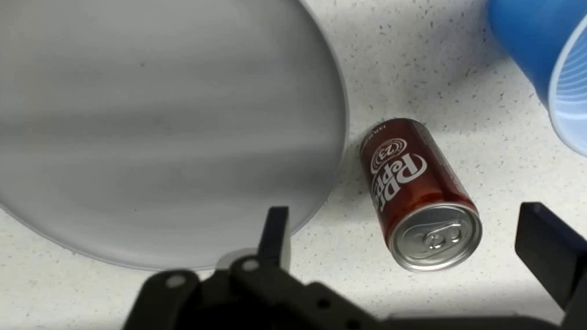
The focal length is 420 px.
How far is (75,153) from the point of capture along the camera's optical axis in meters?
0.32

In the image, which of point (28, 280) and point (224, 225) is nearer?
point (224, 225)

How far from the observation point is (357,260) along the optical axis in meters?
0.39

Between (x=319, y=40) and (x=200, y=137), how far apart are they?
0.11 m

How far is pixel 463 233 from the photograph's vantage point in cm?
23.7

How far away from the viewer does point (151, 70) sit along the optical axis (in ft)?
0.93

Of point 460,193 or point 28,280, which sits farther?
point 28,280

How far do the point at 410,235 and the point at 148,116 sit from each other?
0.19 m

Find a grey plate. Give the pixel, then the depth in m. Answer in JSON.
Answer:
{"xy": [146, 114], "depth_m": 0.301}

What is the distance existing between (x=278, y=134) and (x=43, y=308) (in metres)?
0.29

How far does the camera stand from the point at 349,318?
84 mm

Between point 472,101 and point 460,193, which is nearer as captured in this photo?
point 460,193

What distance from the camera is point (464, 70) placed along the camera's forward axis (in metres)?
0.29

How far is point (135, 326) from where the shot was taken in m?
0.09

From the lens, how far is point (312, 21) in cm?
25.6

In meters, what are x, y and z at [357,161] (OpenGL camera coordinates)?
(0.051, 0.003, -0.331)

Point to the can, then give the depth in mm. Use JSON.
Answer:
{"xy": [406, 173], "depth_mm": 252}

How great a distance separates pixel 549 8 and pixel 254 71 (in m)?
0.17

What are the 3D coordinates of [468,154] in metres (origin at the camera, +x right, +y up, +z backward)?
(0.141, 0.008, -0.330)
